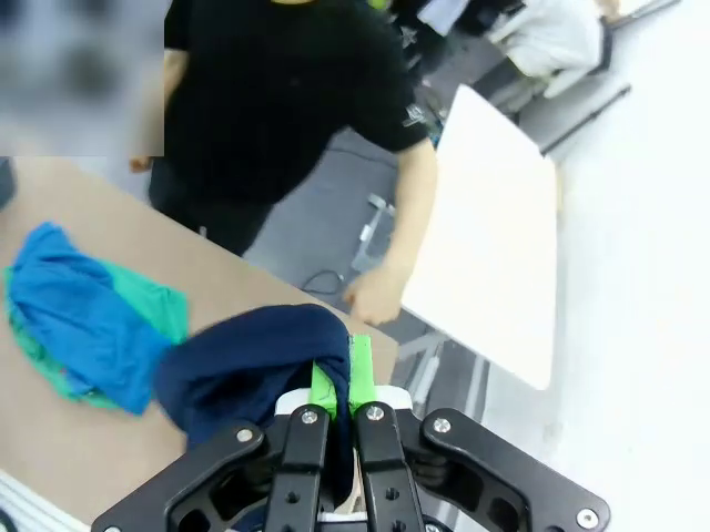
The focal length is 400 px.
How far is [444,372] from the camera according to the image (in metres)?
2.054

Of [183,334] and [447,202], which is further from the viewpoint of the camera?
[447,202]

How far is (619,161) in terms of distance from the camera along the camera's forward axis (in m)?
1.853

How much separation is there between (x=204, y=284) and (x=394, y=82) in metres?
0.515

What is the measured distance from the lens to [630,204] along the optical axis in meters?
1.656

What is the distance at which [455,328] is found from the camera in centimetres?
101.8

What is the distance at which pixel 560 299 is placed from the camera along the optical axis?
1873 mm

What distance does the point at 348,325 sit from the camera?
86.3 centimetres

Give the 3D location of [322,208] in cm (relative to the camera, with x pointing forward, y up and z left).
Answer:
(210.1, 35.9, 17.0)

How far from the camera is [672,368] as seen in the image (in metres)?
1.096

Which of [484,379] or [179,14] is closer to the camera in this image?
[179,14]

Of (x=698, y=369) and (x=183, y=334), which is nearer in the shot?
(x=183, y=334)

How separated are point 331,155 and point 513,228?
1285mm

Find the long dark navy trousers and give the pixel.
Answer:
(239, 371)

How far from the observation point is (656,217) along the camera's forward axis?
1.460 m

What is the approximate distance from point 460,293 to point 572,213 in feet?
4.777

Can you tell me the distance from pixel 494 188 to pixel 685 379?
980mm

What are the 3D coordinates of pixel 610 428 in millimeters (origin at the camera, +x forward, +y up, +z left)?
(1235, -567, -962)
